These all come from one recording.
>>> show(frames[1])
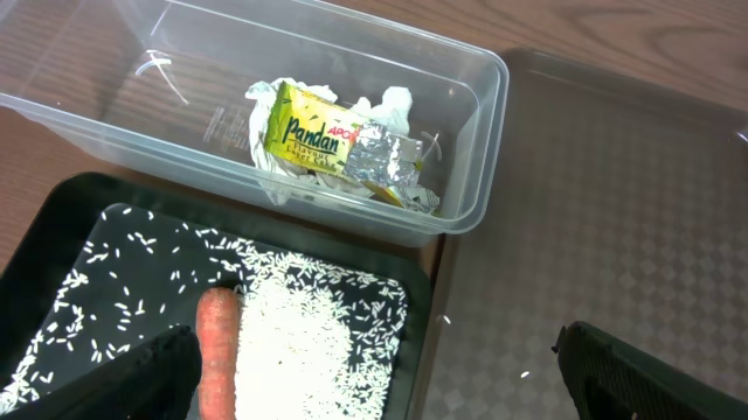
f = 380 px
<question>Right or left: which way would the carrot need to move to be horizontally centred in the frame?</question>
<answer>right</answer>
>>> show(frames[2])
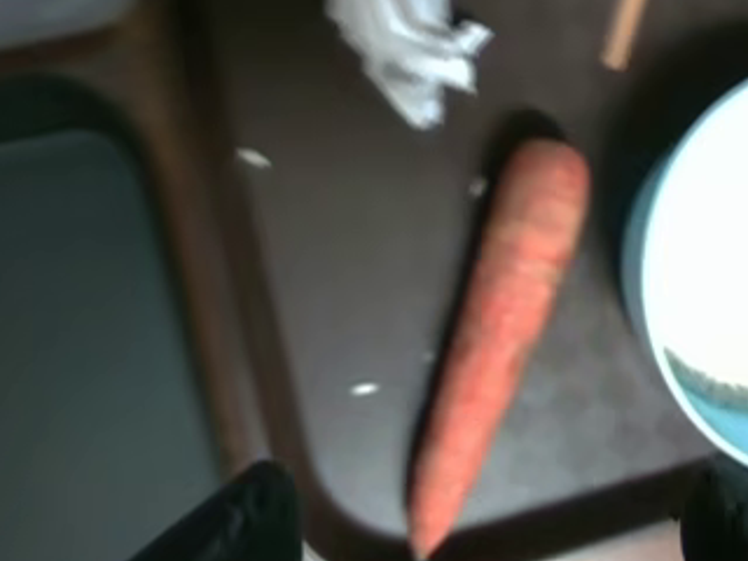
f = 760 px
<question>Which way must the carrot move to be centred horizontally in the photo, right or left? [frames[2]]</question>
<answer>left</answer>
